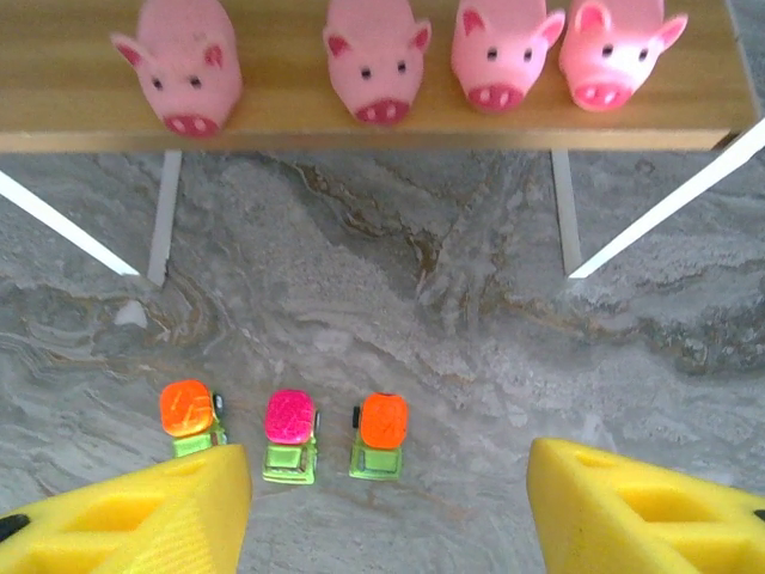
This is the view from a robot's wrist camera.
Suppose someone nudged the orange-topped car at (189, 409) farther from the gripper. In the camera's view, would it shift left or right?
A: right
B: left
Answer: B: left
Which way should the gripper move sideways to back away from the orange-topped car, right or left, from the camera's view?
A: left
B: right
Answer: B: right
